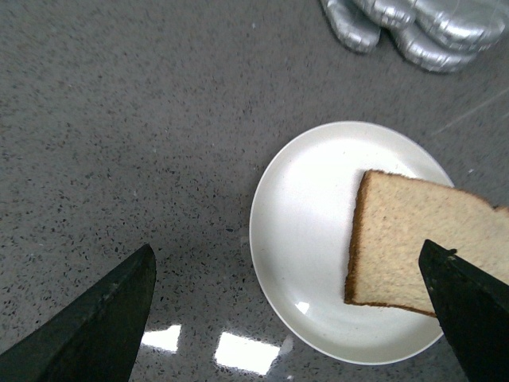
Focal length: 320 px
tool tip to the bread along axis: 128 mm
lateral gap to the bread: right by 105 mm
